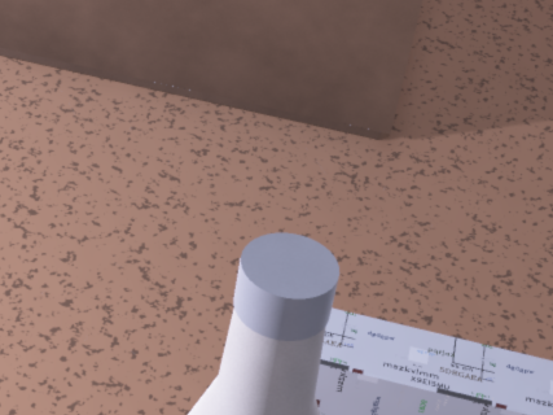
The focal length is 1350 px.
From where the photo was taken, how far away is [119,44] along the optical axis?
0.86 metres

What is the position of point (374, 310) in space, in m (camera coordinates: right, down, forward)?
(0.054, 0.056, 0.744)

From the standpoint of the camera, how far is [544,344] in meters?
0.74

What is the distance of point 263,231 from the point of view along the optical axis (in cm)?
78.4

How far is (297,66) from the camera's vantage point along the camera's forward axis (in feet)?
2.76

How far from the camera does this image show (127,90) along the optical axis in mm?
879

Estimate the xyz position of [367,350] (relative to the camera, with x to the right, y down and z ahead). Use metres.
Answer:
(0.040, 0.063, 0.597)

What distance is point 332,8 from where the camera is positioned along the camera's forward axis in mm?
801

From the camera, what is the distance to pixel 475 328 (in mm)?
745

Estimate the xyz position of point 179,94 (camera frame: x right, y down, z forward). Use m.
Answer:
(-0.064, -0.074, 0.879)

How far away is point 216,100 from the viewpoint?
87.7 centimetres

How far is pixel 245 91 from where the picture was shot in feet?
2.84
